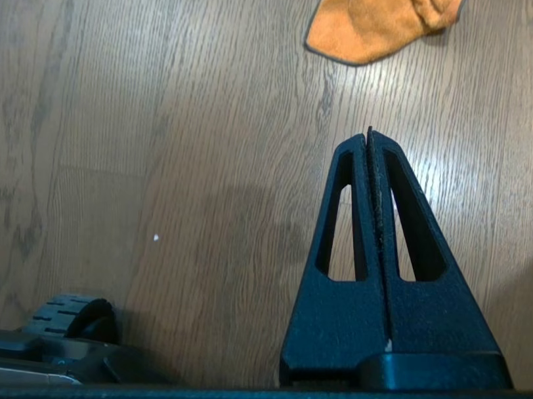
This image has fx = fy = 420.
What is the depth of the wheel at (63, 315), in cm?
53.4
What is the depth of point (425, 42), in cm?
61.2
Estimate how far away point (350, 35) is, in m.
0.605
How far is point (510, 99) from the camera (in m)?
0.607
